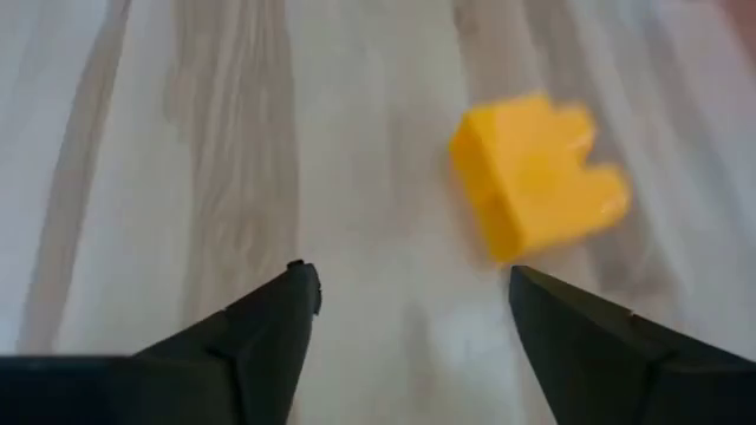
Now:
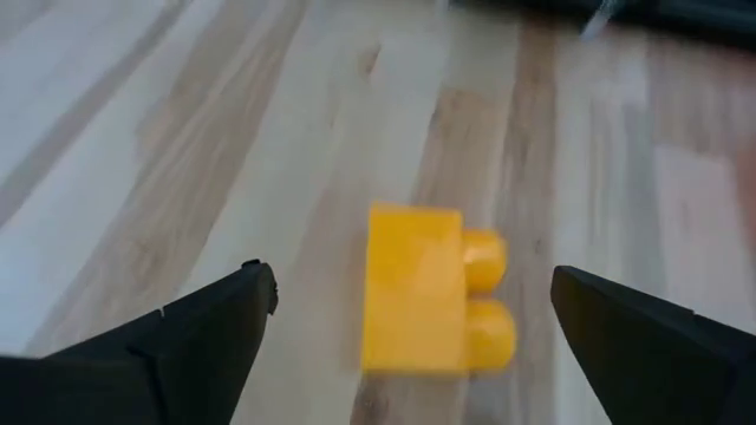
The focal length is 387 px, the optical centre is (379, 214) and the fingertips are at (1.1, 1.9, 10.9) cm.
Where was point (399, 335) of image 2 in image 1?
[546, 213]
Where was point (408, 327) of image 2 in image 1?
[550, 204]
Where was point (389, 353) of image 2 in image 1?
[544, 231]
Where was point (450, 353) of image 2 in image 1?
[592, 214]
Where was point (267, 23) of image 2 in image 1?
out of view
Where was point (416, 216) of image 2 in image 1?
[516, 108]
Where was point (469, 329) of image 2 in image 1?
[596, 190]
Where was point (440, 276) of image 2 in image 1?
[556, 153]
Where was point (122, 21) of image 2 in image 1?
out of view
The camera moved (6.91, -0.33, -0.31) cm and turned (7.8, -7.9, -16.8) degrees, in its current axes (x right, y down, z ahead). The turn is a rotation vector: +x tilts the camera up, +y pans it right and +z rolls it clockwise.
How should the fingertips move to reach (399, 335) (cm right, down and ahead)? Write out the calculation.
In image 1: (546, 213)
Lens distortion: small
Without the rotation = (546, 213) rotated by (-7.8, 7.9, 16.8) degrees = (601, 329)
Disparity in x = 601 - 399 = 202 px
Pixels from centre = 601 - 379 = 222 px
Depth = (focal length · move right - pixels from centre · move ahead) / disparity = (387 · 6.91 - 222 · (-0.31)) / 202 = (2674.17 - (-68.82)) / 202 = 2742.99 / 202 = 13.6 cm
Right of the camera = (x - centre x) · depth / focal length = (399 - 379) · 13.6 / 387 = 0.7 cm
Down from the camera = (y - centre y) · depth / focal length = (335 - 214) · 13.6 / 387 = 4.3 cm
From the fingertips = (right, down, depth) - fingertips = (0.7, 4.3, 13.6) - (1.1, 1.9, 10.9) = (-0.4, 2.4, 2.7) cm
Between the fingers? no
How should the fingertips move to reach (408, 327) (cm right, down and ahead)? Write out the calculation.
In image 1: (550, 204)
Lens distortion: small
Without the rotation = (550, 204) rotated by (-7.8, 7.9, 16.8) degrees = (608, 320)
Disparity in x = 608 - 408 = 200 px
Pixels from centre = 608 - 379 = 229 px
Depth = (focal length · move right - pixels from centre · move ahead) / disparity = (387 · 6.91 - 229 · (-0.31)) / 200 = (2674.17 - (-70.99)) / 200 = 2745.16 / 200 = 13.7 cm
Right of the camera = (x - centre x) · depth / focal length = (408 - 379) · 13.7 / 387 = 1.0 cm
Down from the camera = (y - centre y) · depth / focal length = (327 - 214) · 13.7 / 387 = 4.0 cm
From the fingertips = (right, down, depth) - fingertips = (1.0, 4.0, 13.7) - (1.1, 1.9, 10.9) = (-0.1, 2.1, 2.8) cm
Between the fingers? no
